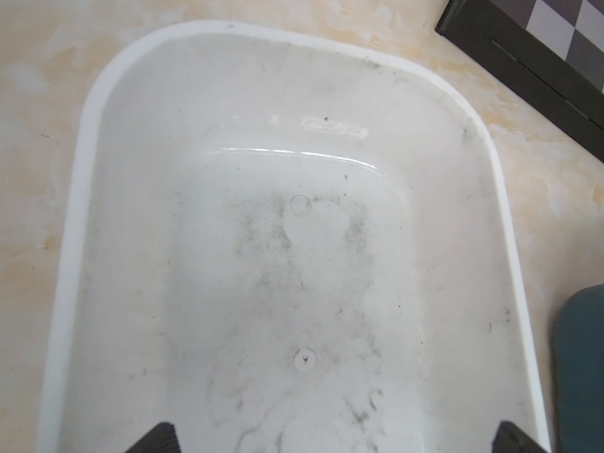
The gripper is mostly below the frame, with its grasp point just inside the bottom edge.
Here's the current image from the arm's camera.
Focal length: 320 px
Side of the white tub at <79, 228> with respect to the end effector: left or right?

Left.

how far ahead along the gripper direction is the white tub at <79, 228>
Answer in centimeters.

2.6 centimeters.

